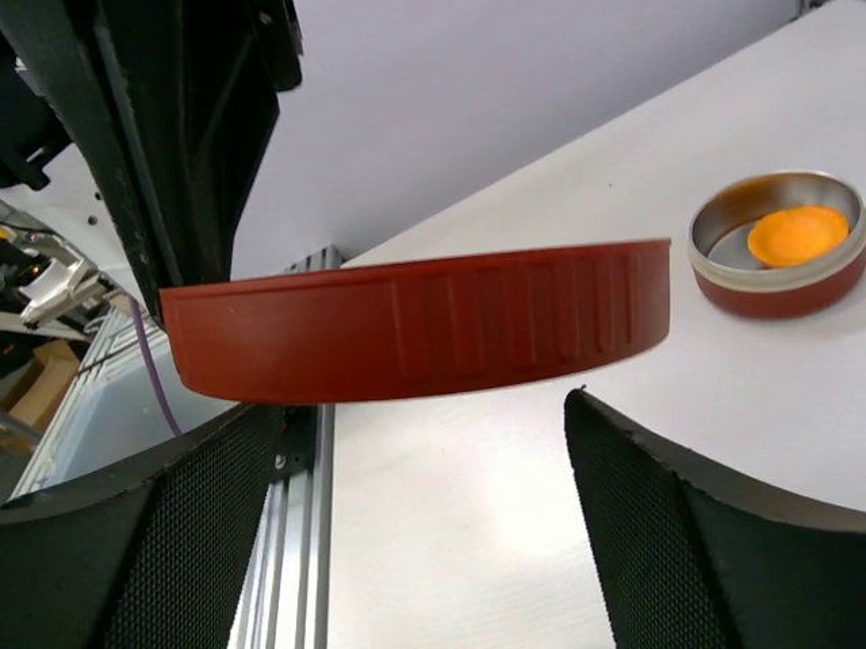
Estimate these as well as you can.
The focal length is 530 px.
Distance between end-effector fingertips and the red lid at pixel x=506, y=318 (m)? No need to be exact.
0.08m

